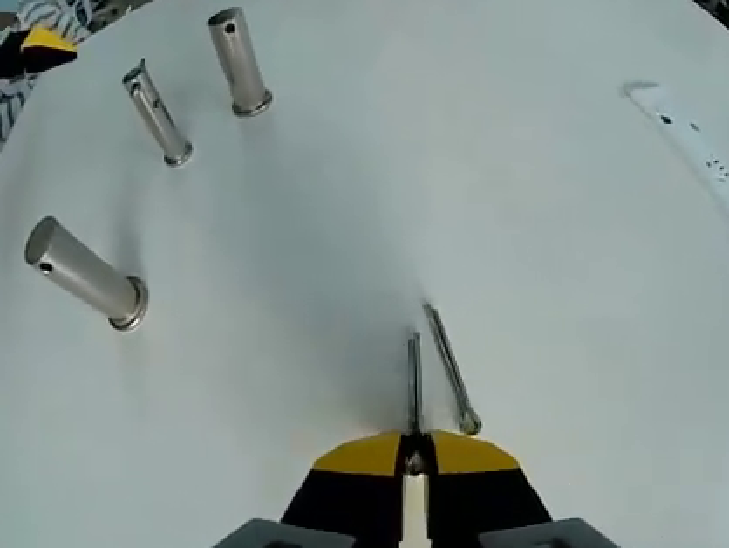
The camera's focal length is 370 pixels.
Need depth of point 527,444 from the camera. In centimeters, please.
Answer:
12.1 cm.
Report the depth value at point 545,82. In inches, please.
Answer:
8.1 in.
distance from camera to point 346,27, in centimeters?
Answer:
24.5 cm.
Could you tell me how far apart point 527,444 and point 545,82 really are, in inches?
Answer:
8.8 in.
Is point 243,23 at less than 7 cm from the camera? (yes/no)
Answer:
No.
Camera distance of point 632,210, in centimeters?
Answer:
16.1 cm.
